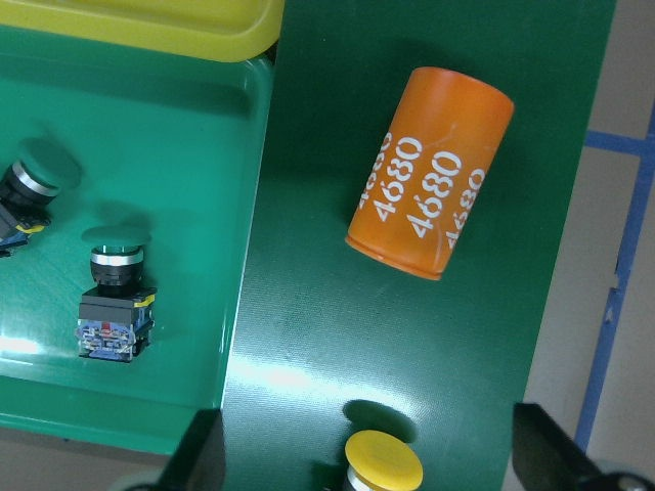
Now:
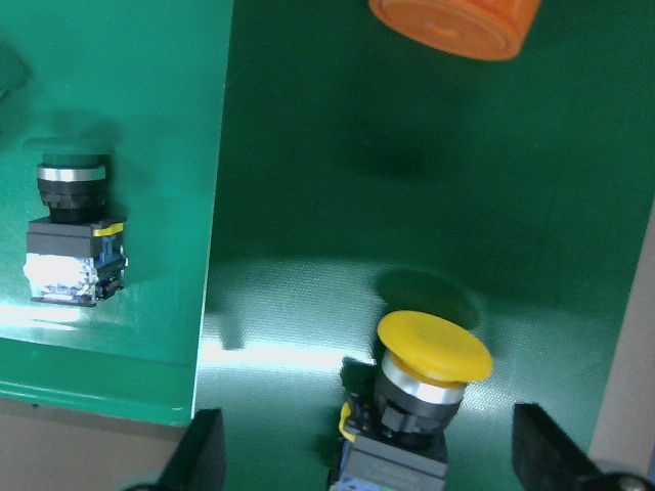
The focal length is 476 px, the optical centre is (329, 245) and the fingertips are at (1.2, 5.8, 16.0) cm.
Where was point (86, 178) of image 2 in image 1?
[129, 262]
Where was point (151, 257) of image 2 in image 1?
[174, 320]
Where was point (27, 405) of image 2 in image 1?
[59, 439]
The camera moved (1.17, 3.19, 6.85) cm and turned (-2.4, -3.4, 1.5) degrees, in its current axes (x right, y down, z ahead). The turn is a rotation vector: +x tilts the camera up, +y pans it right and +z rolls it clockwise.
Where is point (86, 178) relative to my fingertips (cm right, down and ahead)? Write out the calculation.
In image 1: (129, 262)
Lens distortion: small
With the camera's turn undone = (129, 262) rotated by (2.4, 3.4, -1.5) degrees = (162, 247)
Shift in x = 162 − 86 = 76 px
Pixels from centre = 162 − 329 = -167 px
Depth = (focal length × move right − pixels from centre × move ahead) ÷ shift = (476 × 1.17 − (-167) × 6.85) ÷ 76 = (556.92 − (-1143.95)) ÷ 76 = 1700.87 ÷ 76 = 22.4 cm
Right of the camera = (x − centre x) × depth ÷ focal length = (86 − 329) × 22.4 ÷ 476 = -11.4 cm
Down from the camera = (y − centre y) × depth ÷ focal length = (178 − 245) × 22.4 ÷ 476 = -3.2 cm
Offset = (right, down, depth) − fingertips = (-11.4, -3.2, 22.4) − (1.2, 5.8, 16.0) = (-12.6, -9.0, 6.4) cm
Between the fingers? no
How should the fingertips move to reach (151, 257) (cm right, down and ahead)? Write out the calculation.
In image 1: (174, 320)
Lens distortion: small
With the camera's turn undone = (174, 320) rotated by (2.4, 3.4, -1.5) degrees = (207, 302)
Shift in x = 207 − 151 = 56 px
Pixels from centre = 207 − 329 = -122 px
Depth = (focal length × move right − pixels from centre × move ahead) ÷ shift = (476 × 1.17 − (-122) × 6.85) ÷ 56 = (556.92 − (-835.7)) ÷ 56 = 1392.62 ÷ 56 = 24.9 cm
Right of the camera = (x − centre x) × depth ÷ focal length = (151 − 329) × 24.9 ÷ 476 = -9.3 cm
Down from the camera = (y − centre y) × depth ÷ focal length = (257 − 245) × 24.9 ÷ 476 = 0.6 cm
Offset = (right, down, depth) − fingertips = (-9.3, 0.6, 24.9) − (1.2, 5.8, 16.0) = (-10.5, -5.2, 8.9) cm
Between the fingers? no
